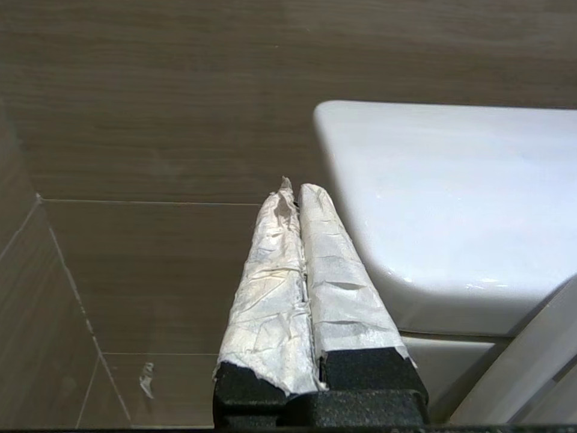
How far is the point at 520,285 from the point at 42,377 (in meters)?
0.486

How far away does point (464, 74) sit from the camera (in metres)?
0.381

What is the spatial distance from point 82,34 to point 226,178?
19.1 cm

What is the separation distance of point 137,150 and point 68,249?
0.177 meters

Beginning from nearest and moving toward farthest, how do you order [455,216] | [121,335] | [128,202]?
[455,216]
[128,202]
[121,335]

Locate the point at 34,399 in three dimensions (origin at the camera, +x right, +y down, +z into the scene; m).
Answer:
(-0.282, 0.204, 0.401)

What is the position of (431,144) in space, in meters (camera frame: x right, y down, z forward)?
(0.084, -0.043, 0.238)

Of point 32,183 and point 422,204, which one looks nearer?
point 422,204

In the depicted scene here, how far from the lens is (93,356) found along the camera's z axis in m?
0.583

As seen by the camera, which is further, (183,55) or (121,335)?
(121,335)

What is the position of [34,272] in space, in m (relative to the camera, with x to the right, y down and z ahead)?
(-0.281, 0.061, 0.403)

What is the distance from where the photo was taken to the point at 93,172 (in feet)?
1.317

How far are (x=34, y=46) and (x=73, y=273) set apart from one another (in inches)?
11.50

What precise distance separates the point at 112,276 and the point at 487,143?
1.511 ft

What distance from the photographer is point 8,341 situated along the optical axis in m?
0.350

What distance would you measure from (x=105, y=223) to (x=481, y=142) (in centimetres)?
39.6

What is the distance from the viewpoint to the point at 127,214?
1.455ft

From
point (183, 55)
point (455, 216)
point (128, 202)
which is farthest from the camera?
point (128, 202)

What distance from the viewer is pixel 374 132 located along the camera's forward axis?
9.60 inches

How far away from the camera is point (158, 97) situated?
36.1 centimetres

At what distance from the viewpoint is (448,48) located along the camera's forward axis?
0.364 m

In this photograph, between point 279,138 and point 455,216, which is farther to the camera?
point 279,138

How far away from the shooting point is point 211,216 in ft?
1.505
